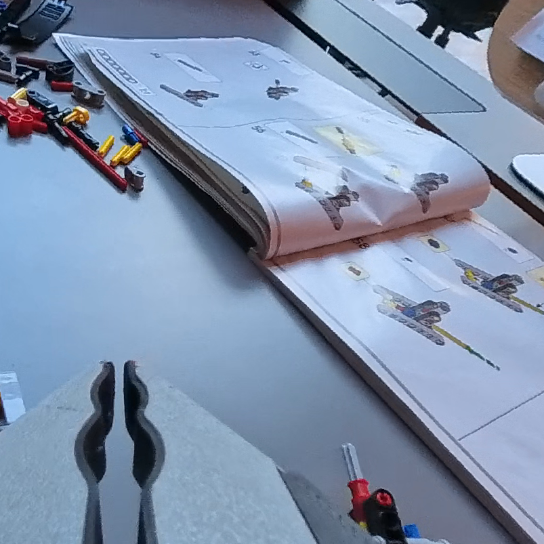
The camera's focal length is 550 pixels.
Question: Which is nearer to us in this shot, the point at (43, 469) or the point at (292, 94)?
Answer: point at (43, 469)

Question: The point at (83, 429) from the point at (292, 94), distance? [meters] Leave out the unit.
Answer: 0.416

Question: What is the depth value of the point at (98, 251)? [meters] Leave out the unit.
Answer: 0.275

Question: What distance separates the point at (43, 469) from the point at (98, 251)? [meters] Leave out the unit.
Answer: 0.203

